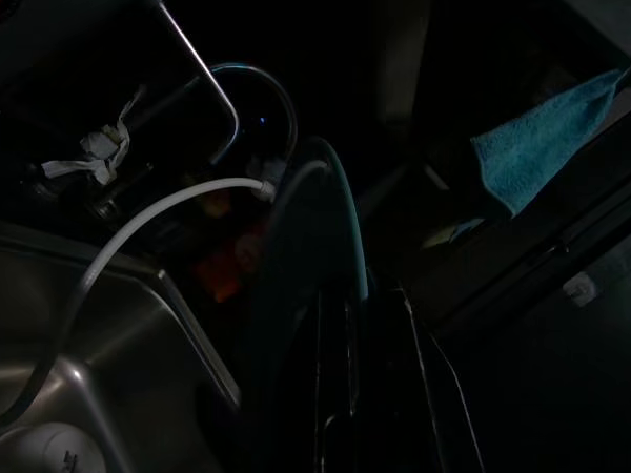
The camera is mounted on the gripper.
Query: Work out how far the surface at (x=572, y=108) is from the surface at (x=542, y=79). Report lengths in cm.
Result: 6.5 cm.
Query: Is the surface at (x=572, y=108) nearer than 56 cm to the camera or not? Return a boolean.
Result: True
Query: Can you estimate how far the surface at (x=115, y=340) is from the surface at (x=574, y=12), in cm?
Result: 69.1 cm.
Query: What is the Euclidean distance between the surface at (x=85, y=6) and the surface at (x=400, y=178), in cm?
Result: 74.1 cm.
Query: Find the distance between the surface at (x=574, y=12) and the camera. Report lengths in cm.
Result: 40.5 cm.
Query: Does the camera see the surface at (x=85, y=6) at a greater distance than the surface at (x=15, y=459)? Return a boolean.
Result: False
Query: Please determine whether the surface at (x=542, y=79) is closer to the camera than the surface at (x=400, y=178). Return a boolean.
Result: True
